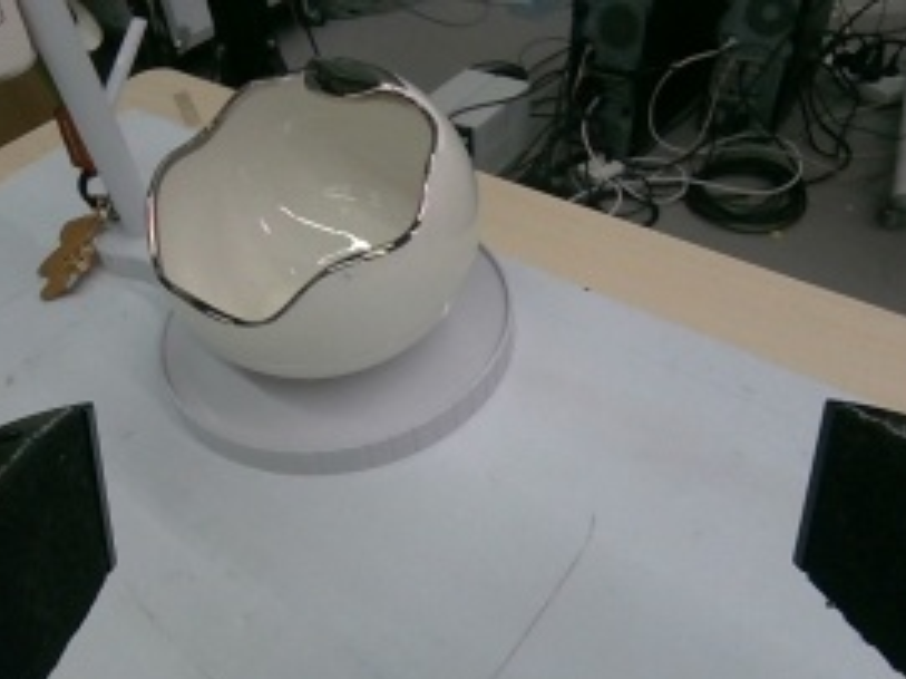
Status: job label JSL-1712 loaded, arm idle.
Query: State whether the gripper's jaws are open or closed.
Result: Open.
Query: i need the depth for the white post @ (75, 102)
Result: about 35.2 cm
Query: Estimate how far from the lens the bowl @ (312, 229) is.
Result: about 34.1 cm
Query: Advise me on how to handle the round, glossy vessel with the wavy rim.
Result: Grip it gently; it may be breakable.
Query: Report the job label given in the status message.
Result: The job label is JSL-1712.
Query: I'm wondering whether the bowl @ (312, 229) is less wide than 21 cm. Return a boolean.
Result: true
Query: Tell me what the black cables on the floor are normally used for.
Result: They are normally used to carry power or signals between electronic devices.
